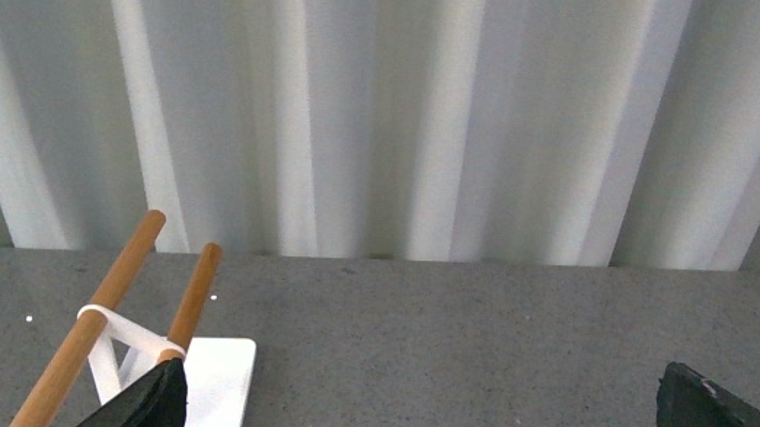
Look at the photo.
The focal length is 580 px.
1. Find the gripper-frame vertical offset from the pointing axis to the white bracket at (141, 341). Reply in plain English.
The TCP, moving up or down in the tool frame to center on the white bracket at (141, 341), needs to go 14.4 cm down.
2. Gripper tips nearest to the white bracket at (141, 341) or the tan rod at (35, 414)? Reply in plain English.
Of the two candidates, the white bracket at (141, 341) and the tan rod at (35, 414), the one nearest the TCP is the tan rod.
